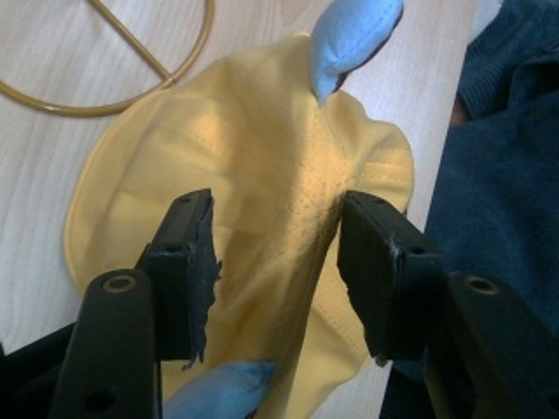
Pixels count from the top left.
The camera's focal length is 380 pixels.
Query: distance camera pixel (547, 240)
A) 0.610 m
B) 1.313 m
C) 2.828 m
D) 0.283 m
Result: D
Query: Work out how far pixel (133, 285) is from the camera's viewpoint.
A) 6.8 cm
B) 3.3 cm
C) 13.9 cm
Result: A
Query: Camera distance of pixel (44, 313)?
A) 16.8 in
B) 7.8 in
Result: B
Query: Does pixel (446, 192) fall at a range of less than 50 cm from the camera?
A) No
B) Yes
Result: B
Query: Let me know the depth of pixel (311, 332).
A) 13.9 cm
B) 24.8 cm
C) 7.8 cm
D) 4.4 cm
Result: A
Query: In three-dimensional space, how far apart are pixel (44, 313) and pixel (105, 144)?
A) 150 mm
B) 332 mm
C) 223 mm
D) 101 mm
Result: D
